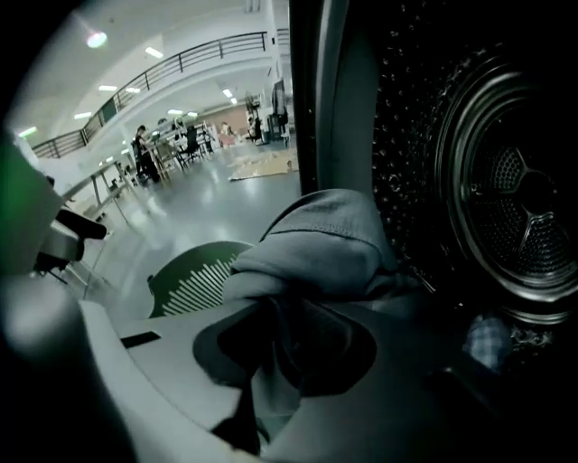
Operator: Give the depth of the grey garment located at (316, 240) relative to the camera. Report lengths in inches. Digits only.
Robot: 3.9
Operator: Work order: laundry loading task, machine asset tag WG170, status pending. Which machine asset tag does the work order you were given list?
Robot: The work order lists machine asset tag WG170.
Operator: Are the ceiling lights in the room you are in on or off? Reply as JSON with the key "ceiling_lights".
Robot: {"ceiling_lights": "on"}
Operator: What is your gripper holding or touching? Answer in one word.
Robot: Cloth
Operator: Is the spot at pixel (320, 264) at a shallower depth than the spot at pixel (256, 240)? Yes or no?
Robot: yes
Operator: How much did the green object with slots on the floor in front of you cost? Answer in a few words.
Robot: Can't tell from the photo.
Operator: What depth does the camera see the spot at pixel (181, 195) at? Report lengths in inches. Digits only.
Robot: 54.0
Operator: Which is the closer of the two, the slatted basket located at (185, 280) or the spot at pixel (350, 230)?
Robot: spot at pixel (350, 230)
